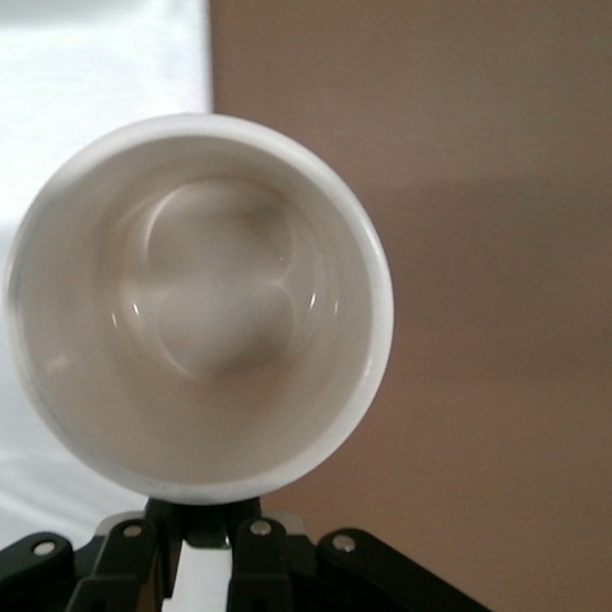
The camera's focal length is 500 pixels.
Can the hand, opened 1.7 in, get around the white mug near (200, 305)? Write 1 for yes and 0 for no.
0

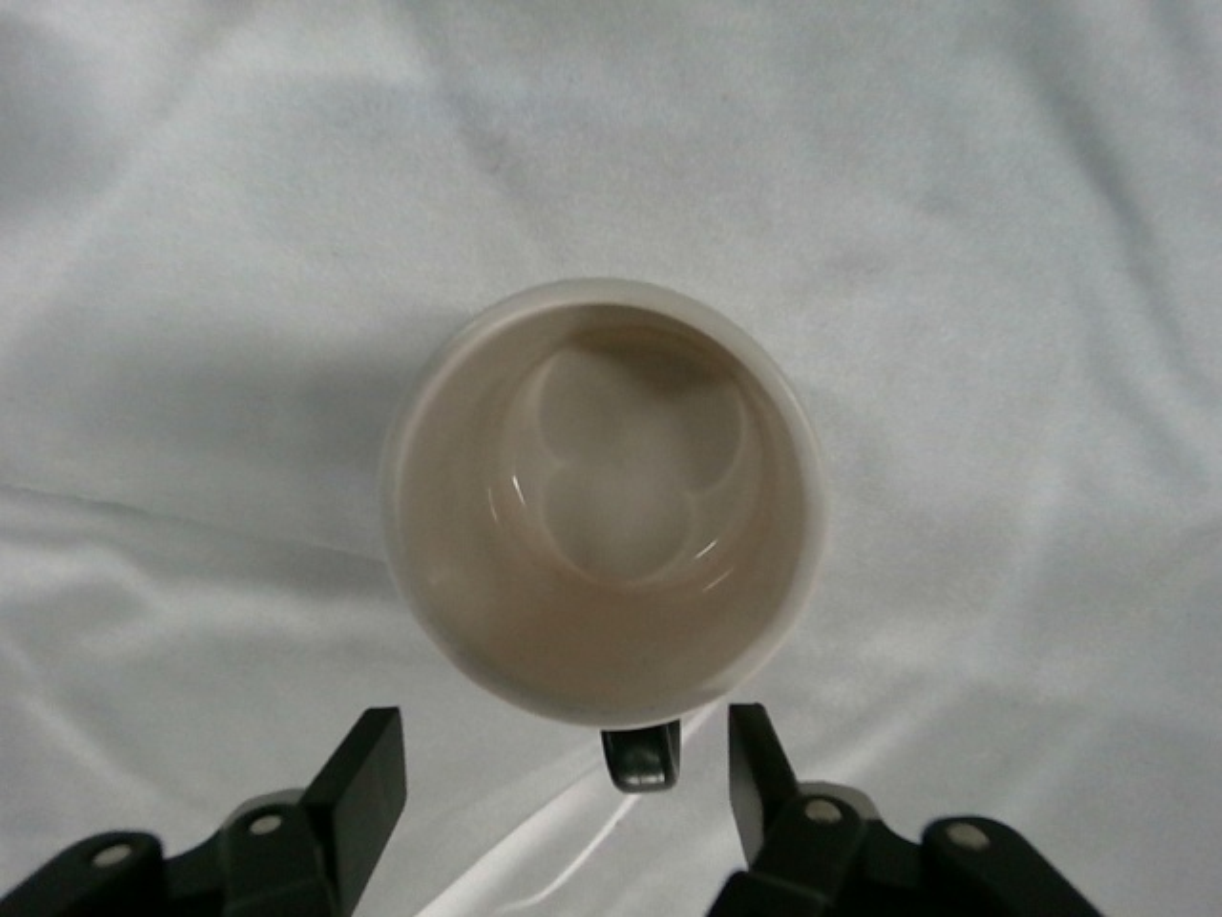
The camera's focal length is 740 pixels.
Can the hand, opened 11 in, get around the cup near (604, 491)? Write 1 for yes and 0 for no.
1

